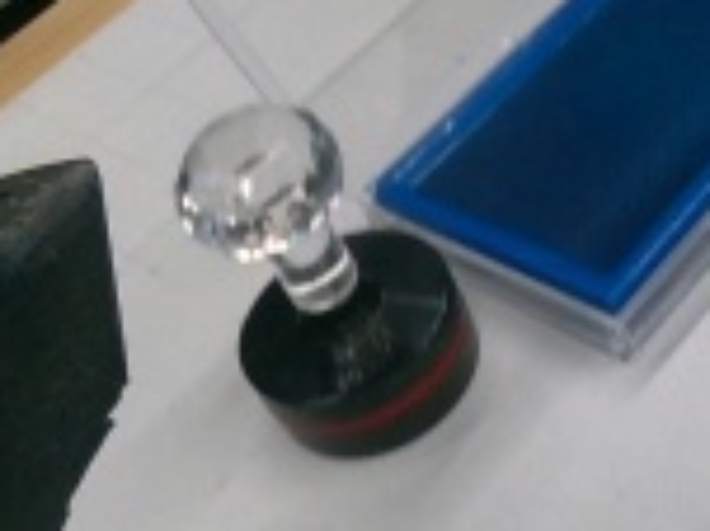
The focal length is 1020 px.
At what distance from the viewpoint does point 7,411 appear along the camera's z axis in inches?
3.27

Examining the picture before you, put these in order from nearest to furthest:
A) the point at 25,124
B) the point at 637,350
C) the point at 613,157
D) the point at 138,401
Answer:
the point at 637,350 < the point at 613,157 < the point at 138,401 < the point at 25,124

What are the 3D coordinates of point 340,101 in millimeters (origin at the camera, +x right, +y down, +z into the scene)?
(-4, -53, 334)

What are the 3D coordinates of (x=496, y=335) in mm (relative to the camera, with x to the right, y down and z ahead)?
(34, 17, 242)

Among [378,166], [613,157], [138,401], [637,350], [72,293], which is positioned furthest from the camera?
[378,166]

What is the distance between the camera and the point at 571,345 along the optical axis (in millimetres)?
231

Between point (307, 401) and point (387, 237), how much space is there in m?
0.047

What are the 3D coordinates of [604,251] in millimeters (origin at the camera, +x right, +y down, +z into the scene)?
(57, -3, 227)

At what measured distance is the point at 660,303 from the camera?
22.1 cm

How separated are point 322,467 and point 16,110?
248 mm

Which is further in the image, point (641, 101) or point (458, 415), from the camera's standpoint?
point (641, 101)

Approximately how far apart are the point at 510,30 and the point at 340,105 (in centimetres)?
5.9

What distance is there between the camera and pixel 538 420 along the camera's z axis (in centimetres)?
22.1

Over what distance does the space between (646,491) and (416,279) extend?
6.9cm

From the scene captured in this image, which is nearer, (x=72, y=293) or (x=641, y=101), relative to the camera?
(x=72, y=293)

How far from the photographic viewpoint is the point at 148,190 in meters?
0.344

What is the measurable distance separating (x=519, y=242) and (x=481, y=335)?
0.024m

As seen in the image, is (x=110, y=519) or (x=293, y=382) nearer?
(x=293, y=382)

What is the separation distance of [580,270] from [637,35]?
8.4 cm

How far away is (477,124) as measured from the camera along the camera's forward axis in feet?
0.899

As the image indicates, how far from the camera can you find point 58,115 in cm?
40.5

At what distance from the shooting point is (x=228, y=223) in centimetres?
19.9

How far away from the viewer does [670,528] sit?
19.2cm
